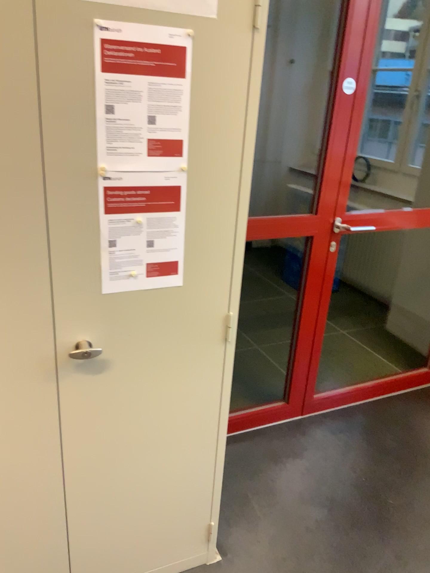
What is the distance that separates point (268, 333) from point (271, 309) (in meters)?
0.44

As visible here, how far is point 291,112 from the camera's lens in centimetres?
481

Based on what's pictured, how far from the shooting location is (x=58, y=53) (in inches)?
37.4

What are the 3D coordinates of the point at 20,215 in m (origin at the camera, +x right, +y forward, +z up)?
(-0.42, 1.03, 0.14)

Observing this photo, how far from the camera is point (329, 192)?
6.82ft

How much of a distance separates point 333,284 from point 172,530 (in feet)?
10.4

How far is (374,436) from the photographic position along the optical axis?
2.44m

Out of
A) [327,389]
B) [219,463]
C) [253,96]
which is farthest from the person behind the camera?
[327,389]

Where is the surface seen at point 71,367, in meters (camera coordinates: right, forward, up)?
(-0.36, 1.22, -0.22)

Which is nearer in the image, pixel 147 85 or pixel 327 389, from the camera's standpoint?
pixel 147 85

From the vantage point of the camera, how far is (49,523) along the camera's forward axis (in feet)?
4.51

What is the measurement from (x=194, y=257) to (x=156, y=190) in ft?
0.68

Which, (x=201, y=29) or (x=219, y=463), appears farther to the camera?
(x=219, y=463)

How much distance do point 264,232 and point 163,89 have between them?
42.1 inches

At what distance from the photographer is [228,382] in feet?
4.74

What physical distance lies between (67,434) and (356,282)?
3.50 meters

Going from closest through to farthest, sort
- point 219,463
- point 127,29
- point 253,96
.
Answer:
point 127,29 < point 253,96 < point 219,463

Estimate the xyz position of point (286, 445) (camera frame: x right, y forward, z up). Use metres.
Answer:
(0.35, 2.33, -0.80)

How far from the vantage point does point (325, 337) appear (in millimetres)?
3438

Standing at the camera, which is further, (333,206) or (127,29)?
(333,206)

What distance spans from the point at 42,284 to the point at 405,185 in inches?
130

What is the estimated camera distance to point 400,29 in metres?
3.62

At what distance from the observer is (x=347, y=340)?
3439 mm
